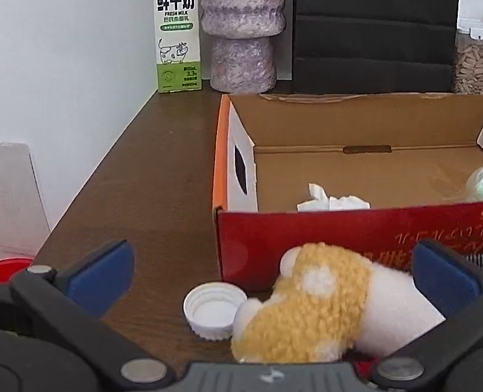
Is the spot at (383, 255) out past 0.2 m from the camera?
yes
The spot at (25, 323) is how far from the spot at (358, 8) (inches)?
The distance is about 25.1 in.
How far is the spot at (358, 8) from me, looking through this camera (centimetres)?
That's 59.9 cm.
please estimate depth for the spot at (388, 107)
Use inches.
Estimated at 18.9 in.
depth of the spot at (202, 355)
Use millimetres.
Approximately 268 mm.
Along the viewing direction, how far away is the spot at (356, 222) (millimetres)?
Its depth is about 280 mm.
